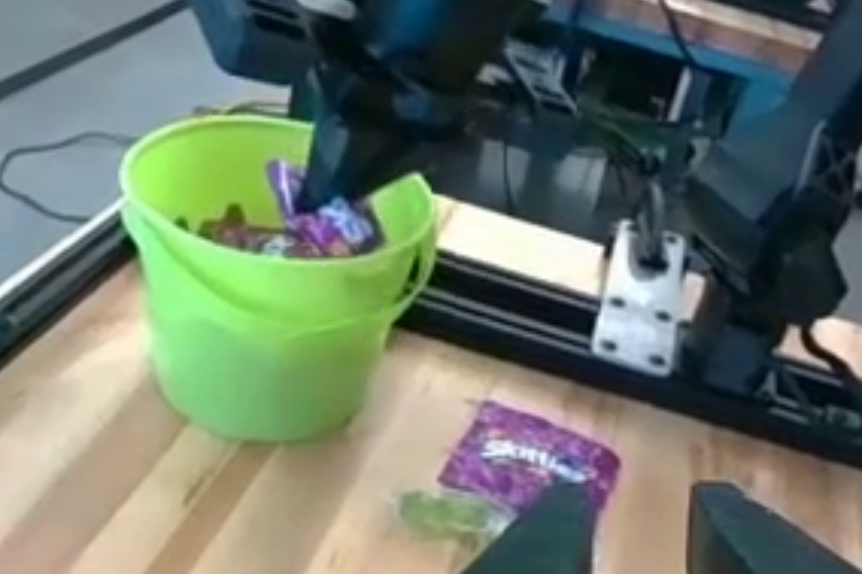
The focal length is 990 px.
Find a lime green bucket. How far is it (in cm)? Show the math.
Position in the image: (265, 323)
Opposite edges: (144, 279), (423, 279)
Size in the image = 423 - 144 = 279 px
Real size: about 12.6 cm
Distance = focal length * real size / size in the image = 990 * 12.6 / 279 = 44.7 cm
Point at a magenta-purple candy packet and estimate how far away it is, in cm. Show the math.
Position in the image: (514, 457)
Opposite edges: (460, 440), (608, 494)
Size in the image = sqrt((608 - 460)^2 + (494 - 440)^2) = 158 px
Real size: about 8.4 cm
Distance = focal length * real size / size in the image = 990 * 8.4 / 158 = 52.6 cm
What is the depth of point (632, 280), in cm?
67.5
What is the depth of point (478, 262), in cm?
65.2
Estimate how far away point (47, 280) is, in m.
0.53
